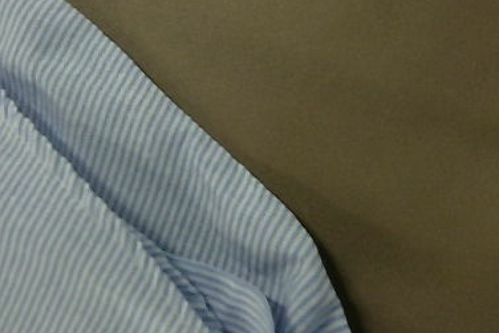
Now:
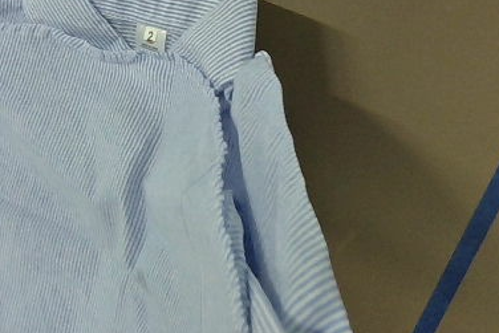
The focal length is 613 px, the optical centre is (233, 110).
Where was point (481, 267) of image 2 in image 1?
out of view
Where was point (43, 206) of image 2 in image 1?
out of view
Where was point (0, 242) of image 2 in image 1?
out of view
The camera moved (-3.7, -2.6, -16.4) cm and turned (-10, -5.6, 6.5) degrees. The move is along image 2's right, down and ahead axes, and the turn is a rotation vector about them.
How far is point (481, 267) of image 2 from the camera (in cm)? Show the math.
In image 1: out of view, so can't triangulate
Depth by eye ≈ 31.8 cm
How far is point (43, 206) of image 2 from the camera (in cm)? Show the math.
In image 1: out of view, so can't triangulate
Depth by eye ≈ 40.3 cm
